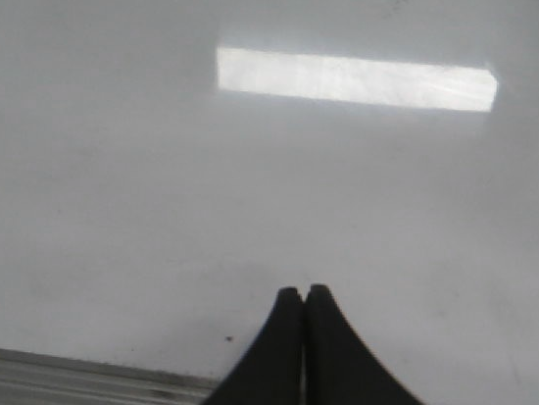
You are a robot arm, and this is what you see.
* **the clean rectangular glare strip at (295, 75) grasp width:** 1.7 cm
* **length of the clean rectangular glare strip at (295, 75):** 10.7 cm
